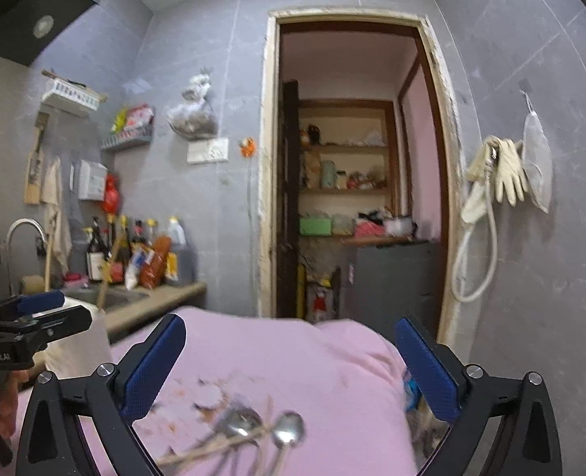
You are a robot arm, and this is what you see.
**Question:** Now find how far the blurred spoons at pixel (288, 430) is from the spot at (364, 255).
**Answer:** 41.1 in

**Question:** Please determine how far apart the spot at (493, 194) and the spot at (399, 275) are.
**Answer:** 26.0 in

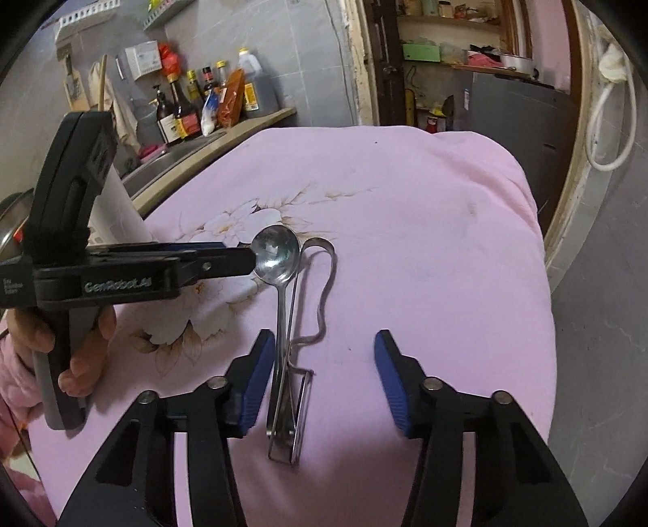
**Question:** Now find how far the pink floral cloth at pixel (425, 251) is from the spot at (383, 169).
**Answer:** 5.3 in

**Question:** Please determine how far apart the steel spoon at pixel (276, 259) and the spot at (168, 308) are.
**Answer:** 4.0 in

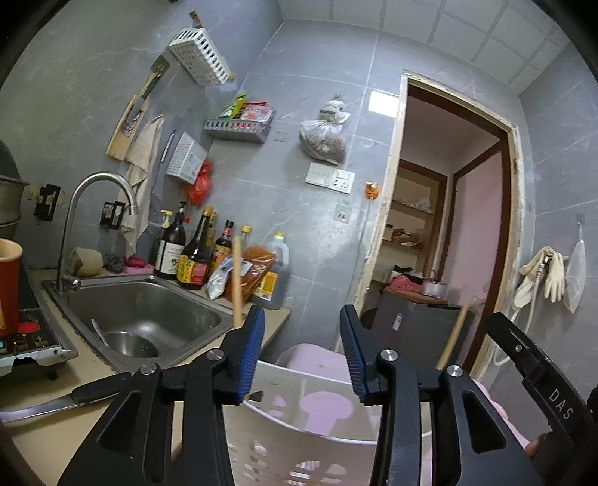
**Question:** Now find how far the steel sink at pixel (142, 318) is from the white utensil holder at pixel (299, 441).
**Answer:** 25.5 in

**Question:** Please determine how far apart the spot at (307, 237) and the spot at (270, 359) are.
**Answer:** 19.4 in

